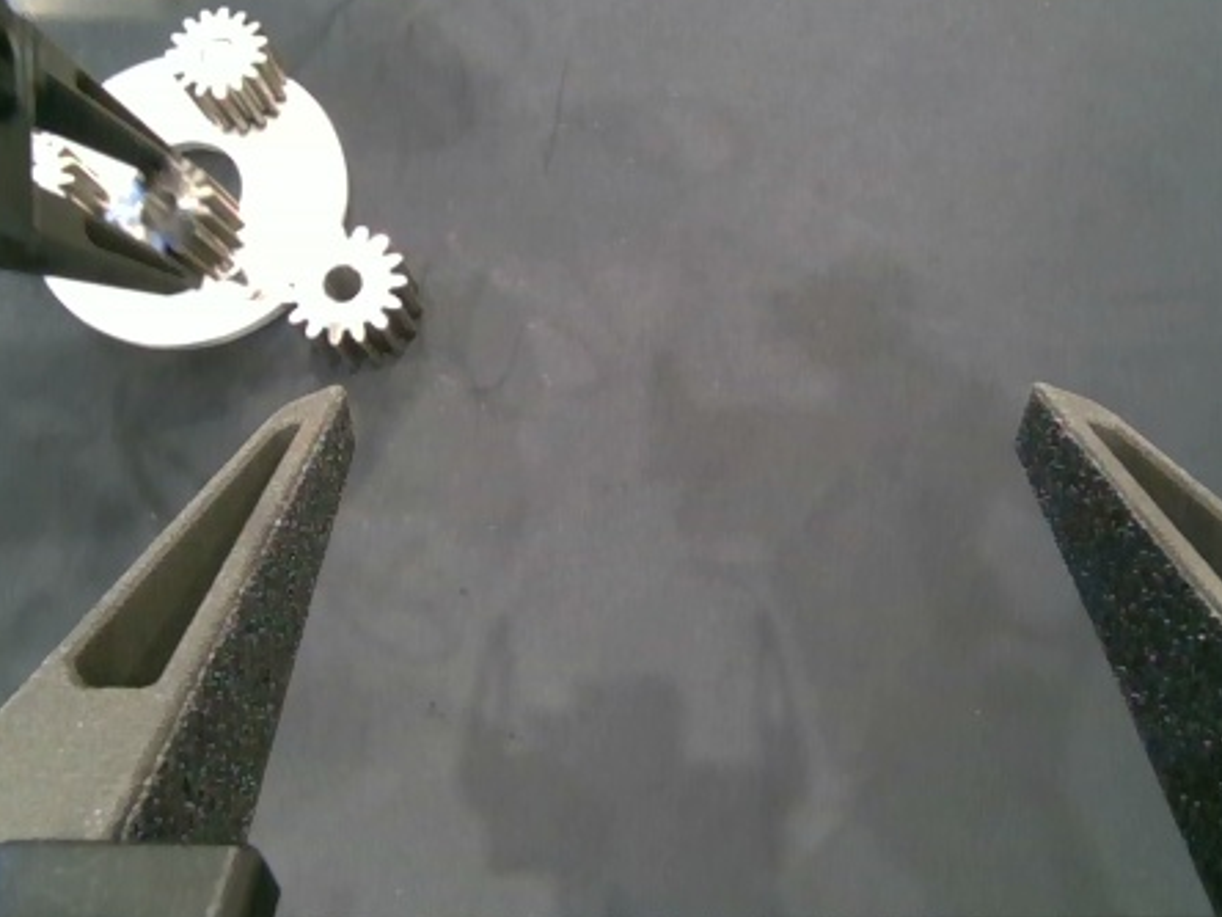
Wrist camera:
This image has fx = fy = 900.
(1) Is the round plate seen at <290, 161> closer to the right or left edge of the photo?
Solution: Left.
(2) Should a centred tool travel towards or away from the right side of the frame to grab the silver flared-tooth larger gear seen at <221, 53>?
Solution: Away from.
